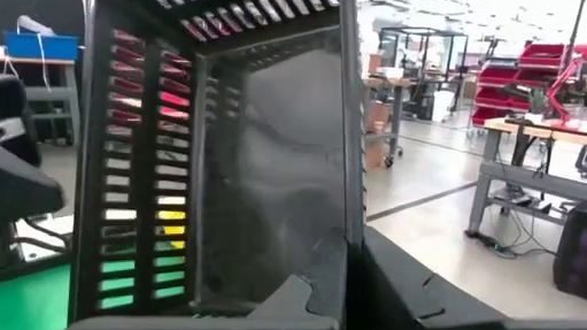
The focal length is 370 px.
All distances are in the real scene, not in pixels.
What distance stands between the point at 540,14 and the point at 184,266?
5482 mm

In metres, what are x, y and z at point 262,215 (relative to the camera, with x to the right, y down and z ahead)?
(-0.014, 0.023, 0.170)

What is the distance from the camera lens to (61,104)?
365.4 centimetres

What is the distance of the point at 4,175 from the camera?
15.3 cm

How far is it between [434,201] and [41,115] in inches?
142.71

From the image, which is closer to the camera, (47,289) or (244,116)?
(244,116)

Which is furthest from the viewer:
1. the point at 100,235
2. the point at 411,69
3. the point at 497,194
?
the point at 411,69

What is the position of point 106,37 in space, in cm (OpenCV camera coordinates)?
(-8.0, -5.4, 16.5)

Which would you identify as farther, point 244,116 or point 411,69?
point 411,69

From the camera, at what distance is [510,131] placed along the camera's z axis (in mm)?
2218

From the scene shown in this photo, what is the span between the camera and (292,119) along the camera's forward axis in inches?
6.72

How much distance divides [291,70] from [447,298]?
0.443ft

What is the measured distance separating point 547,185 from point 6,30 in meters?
4.375

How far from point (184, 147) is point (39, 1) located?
4.202m

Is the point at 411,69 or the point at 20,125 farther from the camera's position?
the point at 411,69

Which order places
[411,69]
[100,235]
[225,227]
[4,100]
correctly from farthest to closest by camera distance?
[411,69] → [4,100] → [225,227] → [100,235]

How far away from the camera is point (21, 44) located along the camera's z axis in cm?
322.3

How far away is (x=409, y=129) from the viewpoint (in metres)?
5.249

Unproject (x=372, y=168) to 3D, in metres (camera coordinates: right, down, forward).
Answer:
(0.822, 0.039, 3.809)

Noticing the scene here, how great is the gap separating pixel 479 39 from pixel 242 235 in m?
5.510

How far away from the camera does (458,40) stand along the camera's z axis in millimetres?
4806

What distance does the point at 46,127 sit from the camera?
372.8 centimetres

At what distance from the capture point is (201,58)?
0.648 feet
